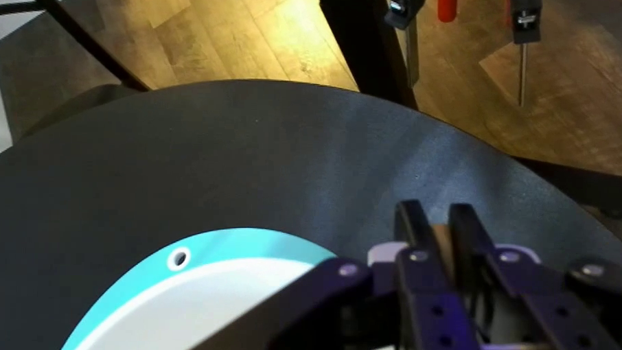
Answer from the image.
- Depth to the surface at (x=494, y=333), please. Answer in cm.
- 11.7 cm
- how about the surface at (x=386, y=151), is it farther than 30 cm from the camera
Return a boolean.
- true
- how far the surface at (x=351, y=167) from the surface at (x=469, y=71)
Answer in cm.
- 97.2 cm
- Of the two, the surface at (x=351, y=167) and the surface at (x=76, y=26), which one is farther back?
- the surface at (x=76, y=26)
- Of the two, the surface at (x=268, y=215) and the surface at (x=31, y=154), which one is farther back?
- the surface at (x=31, y=154)
- Give me the range from the camera to the surface at (x=469, y=71). Answer in cm.
- 133.7 cm
